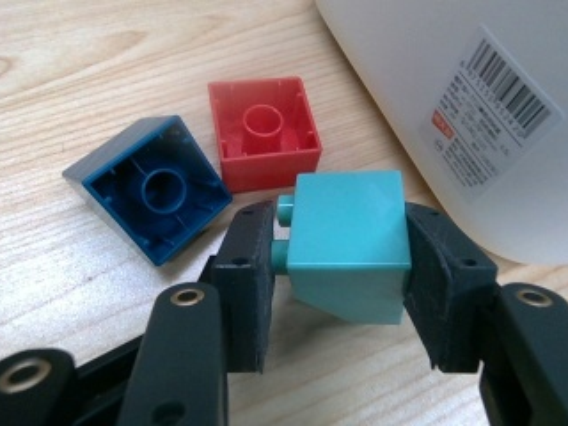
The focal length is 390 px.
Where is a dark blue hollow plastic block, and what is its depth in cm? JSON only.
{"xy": [149, 181], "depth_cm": 11.0}
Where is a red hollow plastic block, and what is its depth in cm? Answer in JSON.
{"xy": [265, 128], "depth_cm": 13.0}
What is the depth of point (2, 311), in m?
0.108
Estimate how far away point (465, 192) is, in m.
0.115
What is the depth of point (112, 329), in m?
0.110
